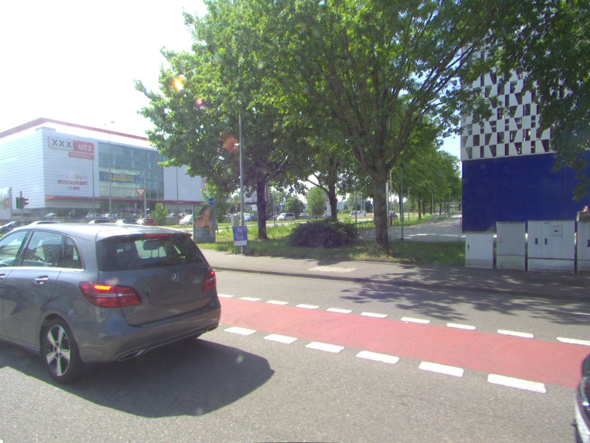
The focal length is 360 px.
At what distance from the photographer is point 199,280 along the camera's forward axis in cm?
426

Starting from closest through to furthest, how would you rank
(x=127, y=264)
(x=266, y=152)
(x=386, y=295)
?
(x=127, y=264) < (x=386, y=295) < (x=266, y=152)

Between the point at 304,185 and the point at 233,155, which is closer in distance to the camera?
the point at 233,155

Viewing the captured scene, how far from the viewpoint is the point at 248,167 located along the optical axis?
19.3 meters

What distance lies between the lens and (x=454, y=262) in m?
12.1

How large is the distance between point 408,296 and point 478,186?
19.6m

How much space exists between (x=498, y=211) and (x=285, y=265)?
17.6 metres

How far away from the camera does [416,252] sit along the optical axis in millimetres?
14108

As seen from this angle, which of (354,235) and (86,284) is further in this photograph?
(354,235)

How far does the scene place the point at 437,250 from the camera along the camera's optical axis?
1566cm

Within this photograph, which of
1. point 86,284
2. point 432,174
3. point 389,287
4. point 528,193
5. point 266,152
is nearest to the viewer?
point 86,284

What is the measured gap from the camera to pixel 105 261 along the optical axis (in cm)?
343

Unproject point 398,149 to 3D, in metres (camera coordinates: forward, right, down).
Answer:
(13.85, 3.95, -2.64)

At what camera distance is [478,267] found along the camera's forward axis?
37.8 feet

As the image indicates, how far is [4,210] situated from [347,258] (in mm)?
57662

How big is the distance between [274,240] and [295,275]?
12.7 meters

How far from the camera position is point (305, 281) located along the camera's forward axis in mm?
10348

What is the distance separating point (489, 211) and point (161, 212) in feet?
194

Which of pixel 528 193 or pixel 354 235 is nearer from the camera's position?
pixel 354 235

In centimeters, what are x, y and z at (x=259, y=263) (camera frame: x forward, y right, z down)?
(1391, -136, 155)

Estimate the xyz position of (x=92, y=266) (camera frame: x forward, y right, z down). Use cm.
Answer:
(346, -195, 41)

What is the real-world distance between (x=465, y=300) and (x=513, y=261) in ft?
14.5

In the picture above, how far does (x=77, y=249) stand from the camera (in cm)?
366
